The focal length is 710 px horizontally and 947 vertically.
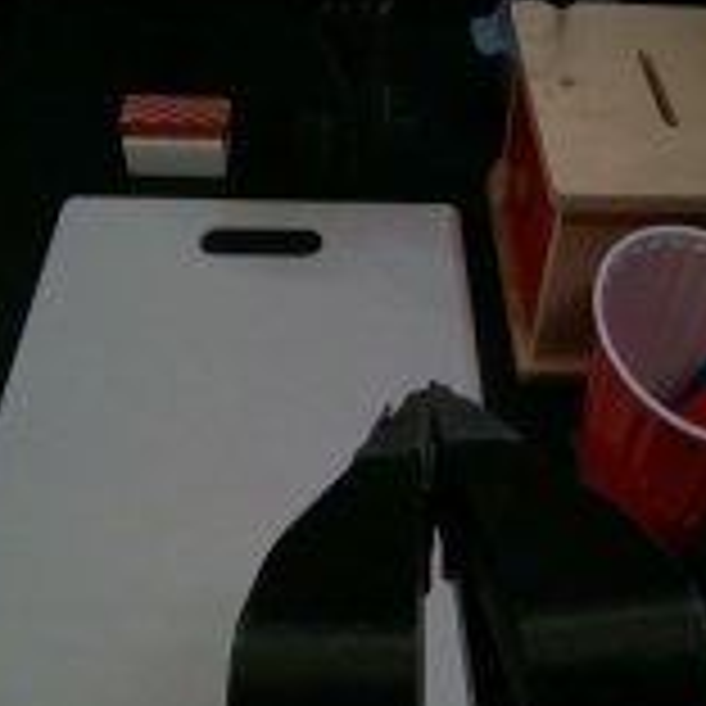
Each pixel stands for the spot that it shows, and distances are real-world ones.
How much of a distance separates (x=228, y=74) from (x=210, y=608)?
38.6 cm

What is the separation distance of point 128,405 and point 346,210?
0.622 feet

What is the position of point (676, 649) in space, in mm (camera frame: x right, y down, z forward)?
(33, 23, 71)

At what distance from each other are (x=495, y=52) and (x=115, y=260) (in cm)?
30.5

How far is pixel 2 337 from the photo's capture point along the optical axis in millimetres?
450

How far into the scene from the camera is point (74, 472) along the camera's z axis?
0.396 meters

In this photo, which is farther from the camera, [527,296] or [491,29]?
[491,29]

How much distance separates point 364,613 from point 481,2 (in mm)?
707

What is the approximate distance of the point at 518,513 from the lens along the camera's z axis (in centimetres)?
9.3

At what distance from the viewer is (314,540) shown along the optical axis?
0.090 m

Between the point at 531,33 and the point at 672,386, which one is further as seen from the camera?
the point at 531,33

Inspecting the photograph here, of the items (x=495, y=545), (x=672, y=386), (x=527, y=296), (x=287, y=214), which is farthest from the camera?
(x=287, y=214)

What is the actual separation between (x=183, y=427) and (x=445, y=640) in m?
0.174

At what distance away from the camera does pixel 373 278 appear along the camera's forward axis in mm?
484

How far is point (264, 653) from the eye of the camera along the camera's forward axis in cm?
7.4

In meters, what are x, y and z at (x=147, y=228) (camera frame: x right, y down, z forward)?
(-0.144, -0.066, 0.507)

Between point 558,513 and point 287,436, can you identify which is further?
point 287,436

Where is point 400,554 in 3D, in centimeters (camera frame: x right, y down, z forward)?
(0.6, 1.8, 8.7)

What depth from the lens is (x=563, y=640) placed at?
7.2 cm

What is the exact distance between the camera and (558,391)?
433 millimetres

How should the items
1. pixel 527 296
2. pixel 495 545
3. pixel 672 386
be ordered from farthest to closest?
1. pixel 527 296
2. pixel 672 386
3. pixel 495 545

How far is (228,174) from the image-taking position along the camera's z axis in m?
0.544
